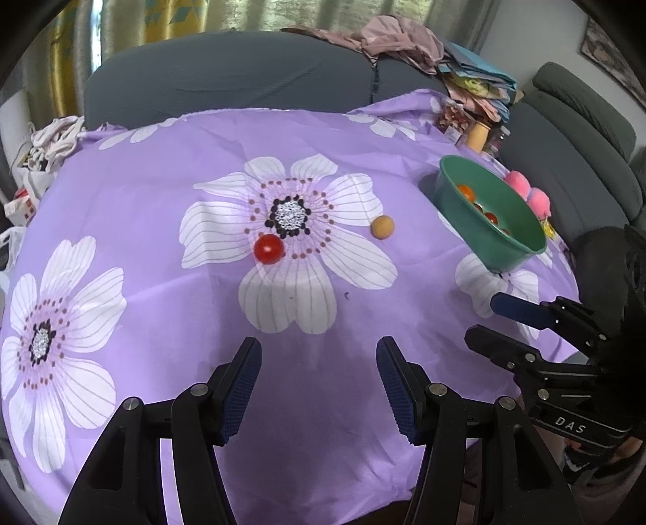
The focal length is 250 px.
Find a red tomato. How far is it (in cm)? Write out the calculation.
Position in the image: (267, 248)
Edge pixels: (258, 260), (280, 238)
Size in pixels = √((280 − 258)² + (260 − 238)²) = 31 px
Real size ≈ 2.9 cm
Depth = focal length × real size / size in pixels = 250 × 2.9 / 31 = 23.4 cm
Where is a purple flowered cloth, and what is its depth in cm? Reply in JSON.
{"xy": [140, 285], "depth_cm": 17.9}
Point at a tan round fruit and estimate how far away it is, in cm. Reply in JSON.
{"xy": [382, 226], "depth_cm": 26.7}
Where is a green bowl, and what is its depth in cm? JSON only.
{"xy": [501, 252], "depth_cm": 24.1}
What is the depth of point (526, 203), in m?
0.30
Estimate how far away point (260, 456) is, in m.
0.12
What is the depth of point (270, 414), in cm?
13.8
